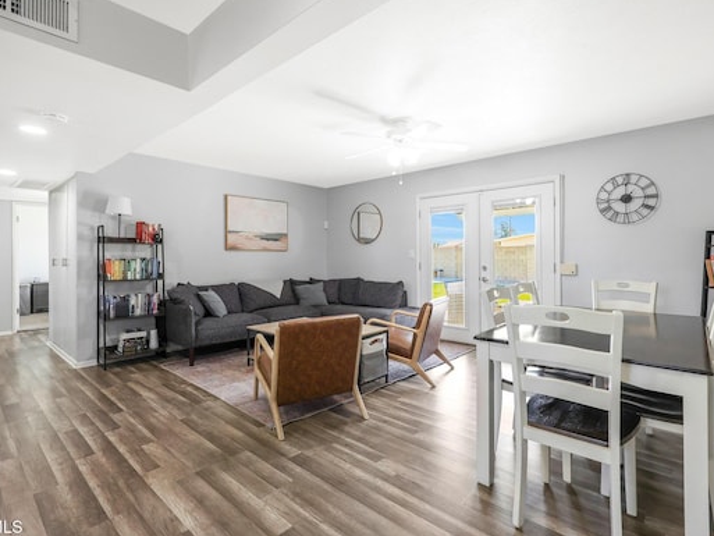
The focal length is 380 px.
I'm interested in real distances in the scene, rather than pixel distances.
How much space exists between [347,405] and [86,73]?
2.84 meters

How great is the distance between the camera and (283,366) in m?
2.68

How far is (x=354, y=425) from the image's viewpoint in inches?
112

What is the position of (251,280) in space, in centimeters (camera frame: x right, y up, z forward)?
(-165, -19, 606)

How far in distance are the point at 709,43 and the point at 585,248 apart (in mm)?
2335

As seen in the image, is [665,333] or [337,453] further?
[337,453]

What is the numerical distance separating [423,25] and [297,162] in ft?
11.1

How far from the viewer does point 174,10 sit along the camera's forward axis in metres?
2.06

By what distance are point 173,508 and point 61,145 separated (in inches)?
125

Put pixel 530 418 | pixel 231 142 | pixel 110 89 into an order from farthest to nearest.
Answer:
pixel 231 142, pixel 110 89, pixel 530 418

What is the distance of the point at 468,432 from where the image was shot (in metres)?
2.69

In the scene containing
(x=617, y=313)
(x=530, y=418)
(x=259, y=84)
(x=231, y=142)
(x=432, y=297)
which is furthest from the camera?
(x=432, y=297)

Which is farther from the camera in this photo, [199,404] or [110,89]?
[199,404]

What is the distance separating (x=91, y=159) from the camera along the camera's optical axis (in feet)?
12.8

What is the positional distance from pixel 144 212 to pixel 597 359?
517 cm

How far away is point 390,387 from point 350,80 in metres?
2.68

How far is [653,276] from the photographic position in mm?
3777

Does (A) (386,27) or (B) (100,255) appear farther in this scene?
(B) (100,255)

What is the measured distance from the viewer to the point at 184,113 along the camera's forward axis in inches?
105

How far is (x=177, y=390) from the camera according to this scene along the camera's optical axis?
12.0 ft

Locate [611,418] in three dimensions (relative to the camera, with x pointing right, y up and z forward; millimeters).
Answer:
(1037, -609, 1536)

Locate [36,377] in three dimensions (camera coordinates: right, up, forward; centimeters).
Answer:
(-332, -114, 409)

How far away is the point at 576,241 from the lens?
428 centimetres
